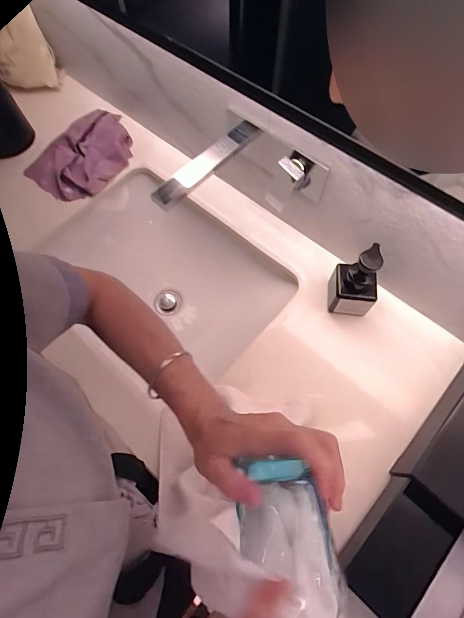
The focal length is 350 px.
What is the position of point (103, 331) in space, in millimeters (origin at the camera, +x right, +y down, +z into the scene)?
(-142, 24, 387)

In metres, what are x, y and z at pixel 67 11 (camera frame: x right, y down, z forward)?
(-0.350, -0.632, 0.745)

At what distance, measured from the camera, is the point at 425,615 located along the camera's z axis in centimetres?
44.5

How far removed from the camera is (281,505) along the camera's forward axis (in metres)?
0.246

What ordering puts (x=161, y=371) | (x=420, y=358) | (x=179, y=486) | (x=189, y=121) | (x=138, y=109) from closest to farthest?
1. (x=161, y=371)
2. (x=179, y=486)
3. (x=420, y=358)
4. (x=189, y=121)
5. (x=138, y=109)

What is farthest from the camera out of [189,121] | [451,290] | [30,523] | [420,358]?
[189,121]

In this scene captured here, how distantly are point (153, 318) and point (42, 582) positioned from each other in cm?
23.8

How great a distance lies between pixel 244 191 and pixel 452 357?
505mm

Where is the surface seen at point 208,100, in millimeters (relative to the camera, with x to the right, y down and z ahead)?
(-42, -372, 625)

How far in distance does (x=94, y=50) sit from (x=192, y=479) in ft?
2.924

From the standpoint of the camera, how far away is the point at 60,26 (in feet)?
2.622

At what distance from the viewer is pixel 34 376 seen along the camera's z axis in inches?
10.87

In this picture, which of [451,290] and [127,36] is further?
[127,36]

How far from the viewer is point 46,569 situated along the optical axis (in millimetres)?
217

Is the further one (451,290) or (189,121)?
(189,121)

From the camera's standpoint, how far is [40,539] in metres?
0.219

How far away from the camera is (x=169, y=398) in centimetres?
34.9

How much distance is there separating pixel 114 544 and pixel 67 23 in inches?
39.05

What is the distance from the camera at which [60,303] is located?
0.340m

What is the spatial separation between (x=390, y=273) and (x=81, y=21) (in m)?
0.810

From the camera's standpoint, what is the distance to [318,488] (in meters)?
0.242

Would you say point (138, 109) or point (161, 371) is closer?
point (161, 371)

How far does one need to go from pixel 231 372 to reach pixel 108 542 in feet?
1.151
